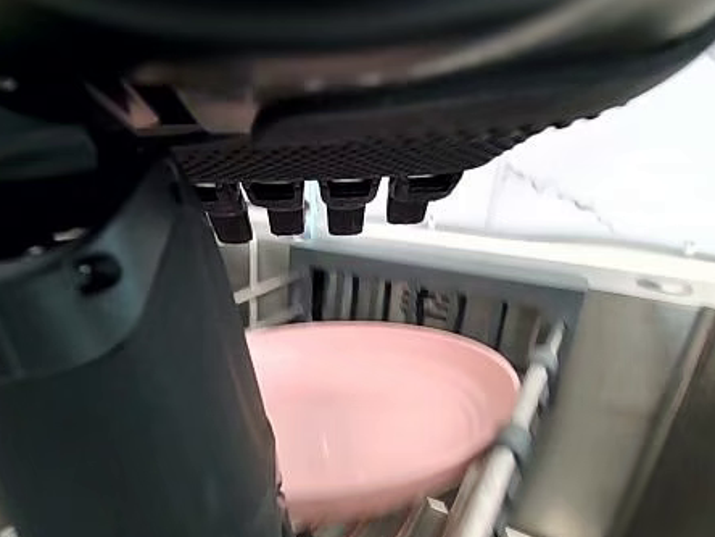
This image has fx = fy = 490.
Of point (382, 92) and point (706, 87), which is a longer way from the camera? point (706, 87)
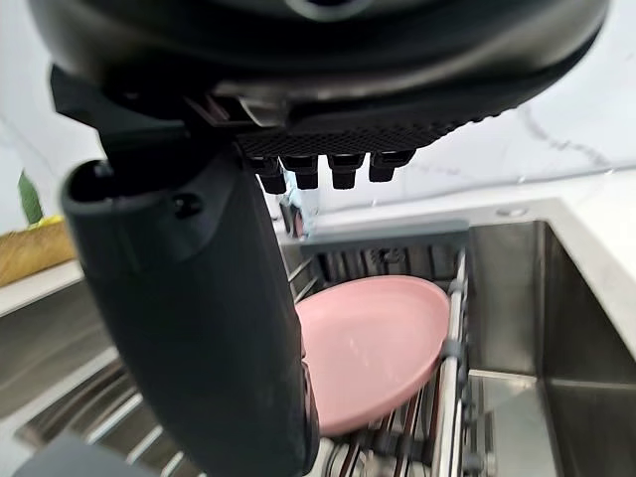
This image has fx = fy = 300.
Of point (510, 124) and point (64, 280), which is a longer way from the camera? point (64, 280)
